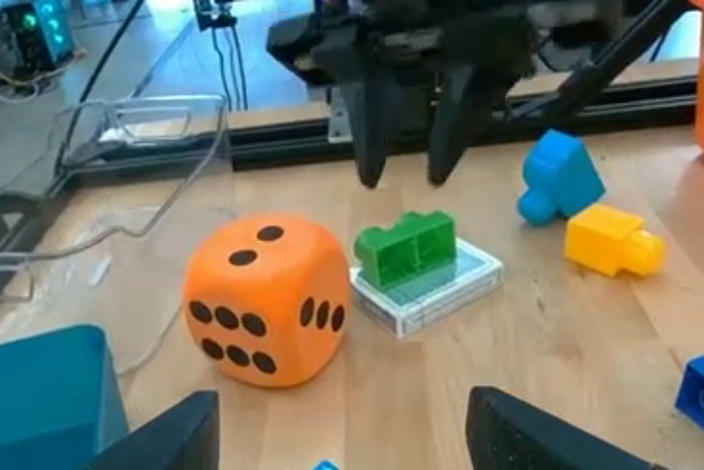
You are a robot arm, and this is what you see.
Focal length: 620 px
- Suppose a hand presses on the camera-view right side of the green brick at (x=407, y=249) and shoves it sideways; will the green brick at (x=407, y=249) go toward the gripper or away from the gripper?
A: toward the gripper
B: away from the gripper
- A
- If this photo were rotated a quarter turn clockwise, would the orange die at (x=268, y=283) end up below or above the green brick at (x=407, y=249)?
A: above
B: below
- A
